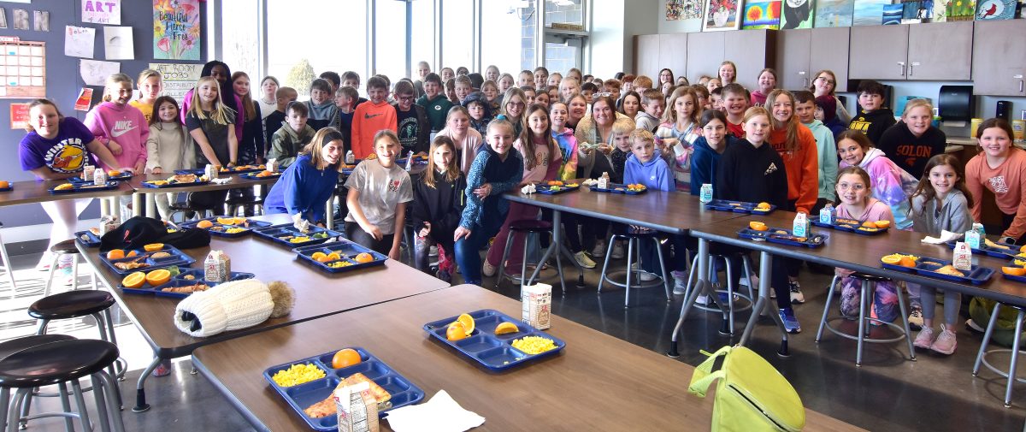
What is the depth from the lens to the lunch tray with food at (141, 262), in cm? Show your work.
Opposite edges: (105, 265), (188, 254)
True size parallel to the image plane ≈ 33.4 cm
Apparent size = √((188 − 105)² + (265 − 254)²) = 84 px
Focal length ≈ 750 px
Depth = focal length × true size ÷ apparent size = 750 × 33.4 ÷ 84 = 298.2 cm
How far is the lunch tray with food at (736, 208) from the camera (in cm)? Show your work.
Opposite edges: (704, 205), (774, 209)
True size parallel to the image plane ≈ 40.3 cm
Apparent size = √((774 − 704)² + (209 − 205)²) = 70 px
Depth = focal length × true size ÷ apparent size = 750 × 40.3 ÷ 70 = 431.8 cm
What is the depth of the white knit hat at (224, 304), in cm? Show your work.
Opposite edges: (173, 320), (272, 297)
True size parallel to the image plane ≈ 30.1 cm
Apparent size = √((272 − 173)² + (320 − 297)²) = 102 px
Depth = focal length × true size ÷ apparent size = 750 × 30.1 ÷ 102 = 221.3 cm
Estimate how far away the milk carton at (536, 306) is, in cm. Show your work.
Opposite edges: (538, 282), (538, 330)
True size parallel to the image plane ≈ 14.4 cm
Apparent size = 330 − 282 = 48 px
Depth = focal length × true size ÷ apparent size = 750 × 14.4 ÷ 48 = 225.0 cm
